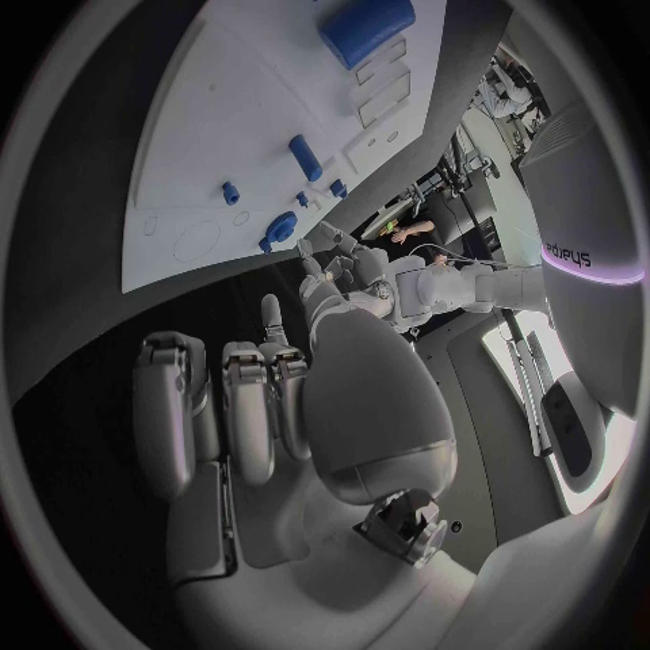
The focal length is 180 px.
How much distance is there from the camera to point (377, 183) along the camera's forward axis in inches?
16.97

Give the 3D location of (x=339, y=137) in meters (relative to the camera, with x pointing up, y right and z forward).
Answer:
(0.187, 0.022, 0.180)

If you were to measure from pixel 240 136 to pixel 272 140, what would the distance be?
0.03 meters

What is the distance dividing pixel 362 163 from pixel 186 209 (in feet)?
0.91

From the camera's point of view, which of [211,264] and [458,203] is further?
[458,203]

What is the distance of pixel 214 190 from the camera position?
12.4cm

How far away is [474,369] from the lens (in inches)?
71.44

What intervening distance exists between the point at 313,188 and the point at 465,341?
286.5cm

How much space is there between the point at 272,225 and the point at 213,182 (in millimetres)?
159

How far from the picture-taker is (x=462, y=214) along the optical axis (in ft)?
3.86

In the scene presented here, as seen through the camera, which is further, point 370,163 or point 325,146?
point 370,163

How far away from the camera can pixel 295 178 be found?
201 millimetres

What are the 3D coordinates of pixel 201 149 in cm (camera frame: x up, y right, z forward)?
(9.5, -8.1, 8.4)

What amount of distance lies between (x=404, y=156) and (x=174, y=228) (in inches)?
19.11

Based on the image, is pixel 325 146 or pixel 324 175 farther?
pixel 324 175

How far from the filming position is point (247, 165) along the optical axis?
0.419 feet

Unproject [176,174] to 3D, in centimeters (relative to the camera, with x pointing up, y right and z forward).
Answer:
(8.3, -9.9, 8.4)

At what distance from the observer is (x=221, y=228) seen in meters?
0.19

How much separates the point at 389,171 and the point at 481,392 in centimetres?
228.4

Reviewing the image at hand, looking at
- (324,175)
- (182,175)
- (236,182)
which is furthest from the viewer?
(324,175)

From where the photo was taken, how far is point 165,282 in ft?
0.64

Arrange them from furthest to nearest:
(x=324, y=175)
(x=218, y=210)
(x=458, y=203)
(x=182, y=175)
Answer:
1. (x=458, y=203)
2. (x=324, y=175)
3. (x=218, y=210)
4. (x=182, y=175)

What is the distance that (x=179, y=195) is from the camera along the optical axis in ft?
0.33
